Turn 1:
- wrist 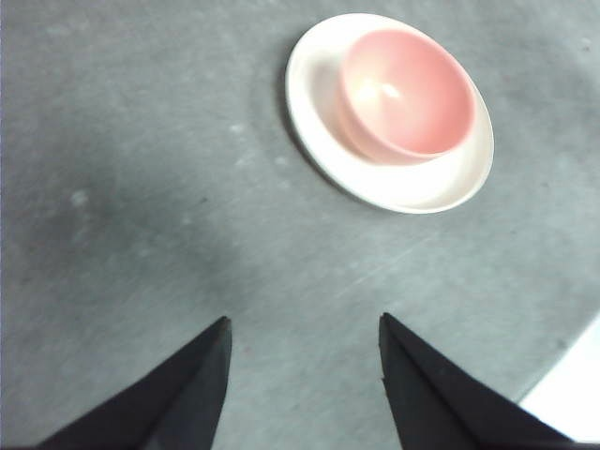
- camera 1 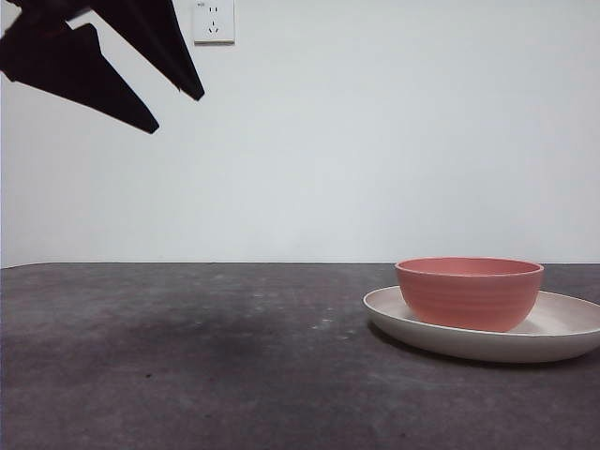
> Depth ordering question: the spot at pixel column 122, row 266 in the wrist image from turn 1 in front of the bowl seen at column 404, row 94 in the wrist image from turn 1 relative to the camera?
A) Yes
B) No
A
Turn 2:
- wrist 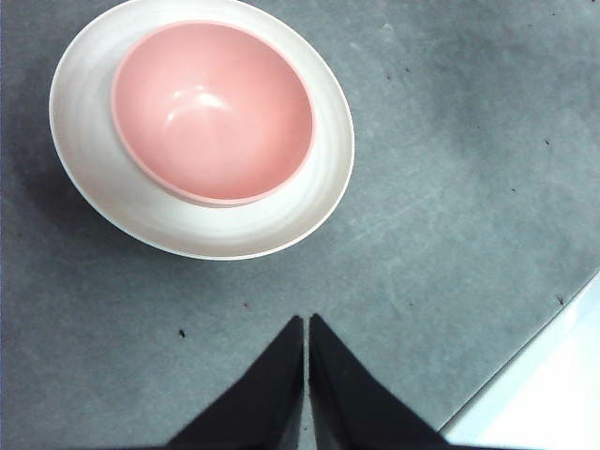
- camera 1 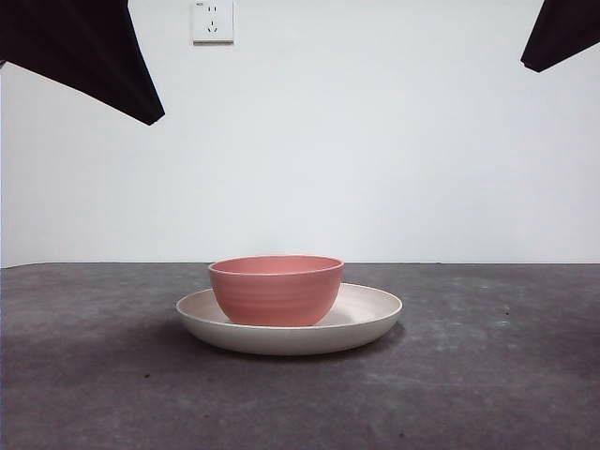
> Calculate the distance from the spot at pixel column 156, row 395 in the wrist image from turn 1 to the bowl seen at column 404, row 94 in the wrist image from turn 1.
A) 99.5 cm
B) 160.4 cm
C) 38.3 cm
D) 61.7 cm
C
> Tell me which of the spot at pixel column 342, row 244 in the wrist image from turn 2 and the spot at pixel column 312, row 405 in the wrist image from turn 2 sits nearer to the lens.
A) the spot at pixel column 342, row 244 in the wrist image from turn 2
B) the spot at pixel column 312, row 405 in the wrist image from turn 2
B
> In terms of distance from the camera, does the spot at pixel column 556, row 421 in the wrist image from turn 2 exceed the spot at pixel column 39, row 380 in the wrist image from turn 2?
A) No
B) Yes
B
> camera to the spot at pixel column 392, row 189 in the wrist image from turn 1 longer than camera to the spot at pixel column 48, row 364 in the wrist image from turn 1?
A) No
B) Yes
B
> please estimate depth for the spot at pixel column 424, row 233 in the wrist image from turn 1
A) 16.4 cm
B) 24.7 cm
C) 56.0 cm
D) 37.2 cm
D
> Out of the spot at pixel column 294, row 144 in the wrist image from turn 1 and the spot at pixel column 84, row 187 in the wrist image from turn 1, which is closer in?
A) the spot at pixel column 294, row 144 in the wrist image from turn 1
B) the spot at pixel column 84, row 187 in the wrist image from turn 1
B
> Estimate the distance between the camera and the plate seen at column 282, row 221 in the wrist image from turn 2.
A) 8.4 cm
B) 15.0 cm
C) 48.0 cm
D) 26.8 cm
D
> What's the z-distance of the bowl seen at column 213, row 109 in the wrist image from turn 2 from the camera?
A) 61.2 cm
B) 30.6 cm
B
